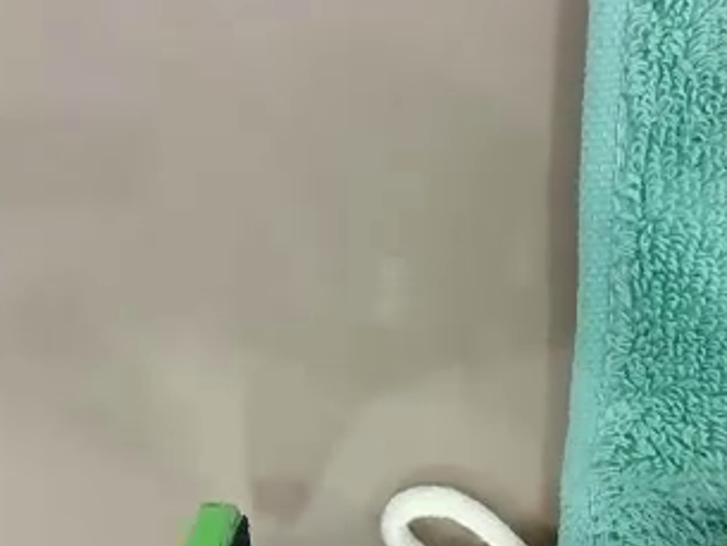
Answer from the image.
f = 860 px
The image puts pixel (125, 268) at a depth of 14.6 centimetres.
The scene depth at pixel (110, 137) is 13.9 centimetres.
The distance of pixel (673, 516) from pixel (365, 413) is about 5.7 centimetres.
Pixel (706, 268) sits 12.5 centimetres from the camera.
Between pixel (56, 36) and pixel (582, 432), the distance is 11.0 centimetres.
